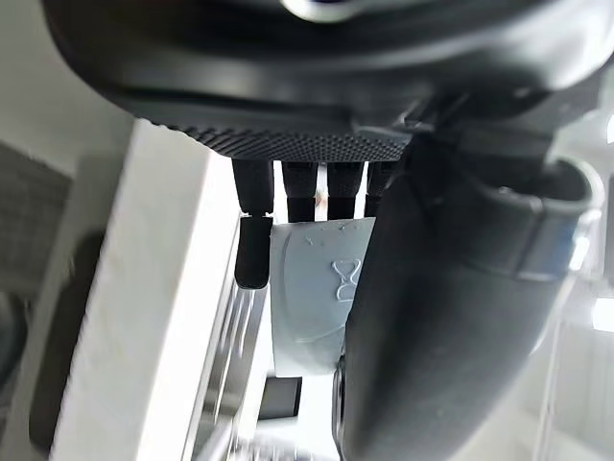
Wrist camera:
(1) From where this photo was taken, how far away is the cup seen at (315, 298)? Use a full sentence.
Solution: The distance between the lens and the cup seen at (315, 298) is 11.2 centimeters.
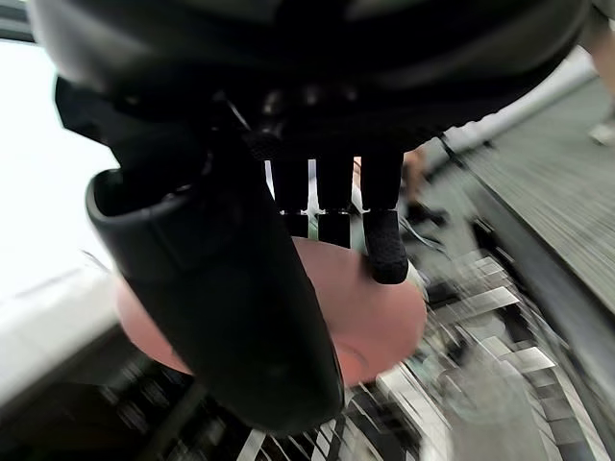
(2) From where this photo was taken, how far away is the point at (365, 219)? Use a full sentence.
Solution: The distance between the lens and the point at (365, 219) is 13.2 centimeters.
